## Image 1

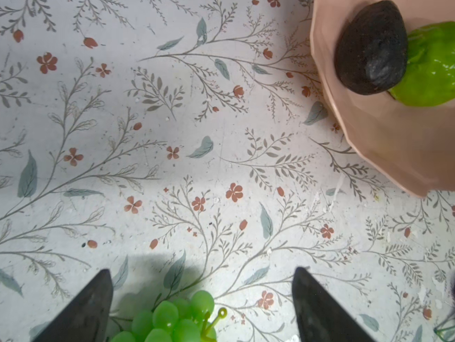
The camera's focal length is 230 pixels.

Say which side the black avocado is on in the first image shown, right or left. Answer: right
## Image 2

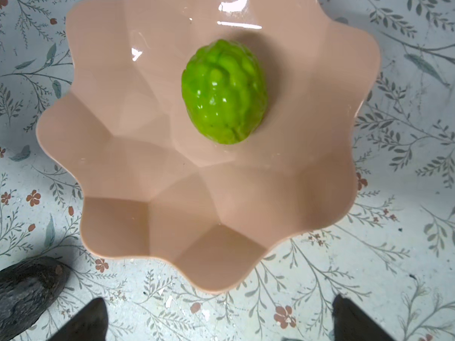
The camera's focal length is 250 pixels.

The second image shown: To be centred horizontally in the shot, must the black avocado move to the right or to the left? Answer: right
